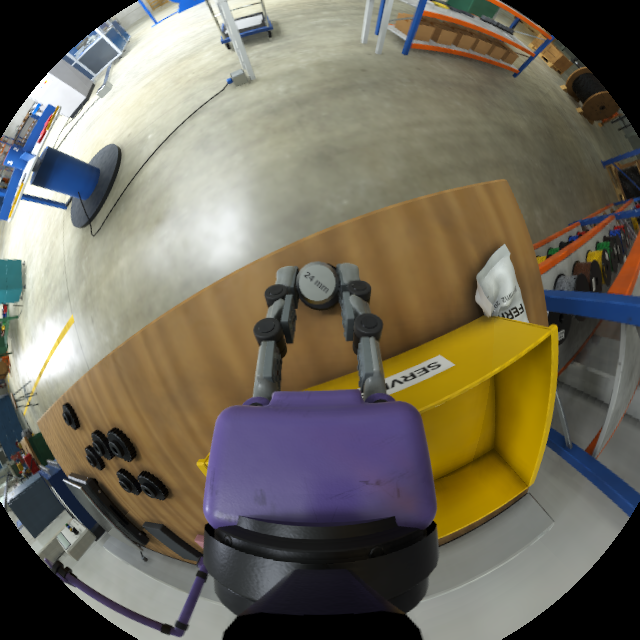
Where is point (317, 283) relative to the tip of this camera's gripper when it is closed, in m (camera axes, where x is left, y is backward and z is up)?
(0.000, 0.010, 0.002)

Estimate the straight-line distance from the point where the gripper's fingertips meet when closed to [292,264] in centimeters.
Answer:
9.2

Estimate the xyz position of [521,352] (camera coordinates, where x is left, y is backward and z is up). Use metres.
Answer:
(-0.142, -0.109, -0.023)

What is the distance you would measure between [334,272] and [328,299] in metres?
0.015

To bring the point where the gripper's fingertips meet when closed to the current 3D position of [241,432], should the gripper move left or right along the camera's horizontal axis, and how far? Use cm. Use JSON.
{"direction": "left", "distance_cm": 2.0}

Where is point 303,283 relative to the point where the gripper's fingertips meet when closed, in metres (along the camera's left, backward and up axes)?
(0.008, 0.009, 0.002)

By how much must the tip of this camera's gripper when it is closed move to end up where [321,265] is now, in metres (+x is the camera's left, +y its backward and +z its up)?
(-0.002, 0.011, 0.012)

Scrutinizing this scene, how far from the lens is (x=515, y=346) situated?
11.9 cm

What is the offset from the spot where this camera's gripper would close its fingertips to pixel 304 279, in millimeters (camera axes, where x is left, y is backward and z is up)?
(7, 10, 4)

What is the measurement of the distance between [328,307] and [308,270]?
0.270ft

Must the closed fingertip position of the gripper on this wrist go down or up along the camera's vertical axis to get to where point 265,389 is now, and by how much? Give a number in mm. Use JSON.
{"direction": "down", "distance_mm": 45}

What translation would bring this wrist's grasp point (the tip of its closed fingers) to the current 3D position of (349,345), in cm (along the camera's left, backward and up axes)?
(-3.0, -8.9, -4.3)

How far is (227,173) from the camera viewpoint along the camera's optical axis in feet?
3.256

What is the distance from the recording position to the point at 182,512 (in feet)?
0.900

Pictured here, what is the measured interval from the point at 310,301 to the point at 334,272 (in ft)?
0.068

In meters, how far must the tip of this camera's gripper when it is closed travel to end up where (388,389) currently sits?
0.092

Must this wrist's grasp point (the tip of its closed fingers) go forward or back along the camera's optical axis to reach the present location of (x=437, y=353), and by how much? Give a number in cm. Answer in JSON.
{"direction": "forward", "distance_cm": 4.7}

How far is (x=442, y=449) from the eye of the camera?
22.4 centimetres

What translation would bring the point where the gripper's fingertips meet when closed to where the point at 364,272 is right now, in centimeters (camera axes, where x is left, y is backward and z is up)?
(-4.4, -8.0, 2.8)

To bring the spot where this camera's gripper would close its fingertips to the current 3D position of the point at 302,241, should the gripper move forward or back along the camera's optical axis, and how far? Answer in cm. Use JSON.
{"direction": "forward", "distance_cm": 7.8}
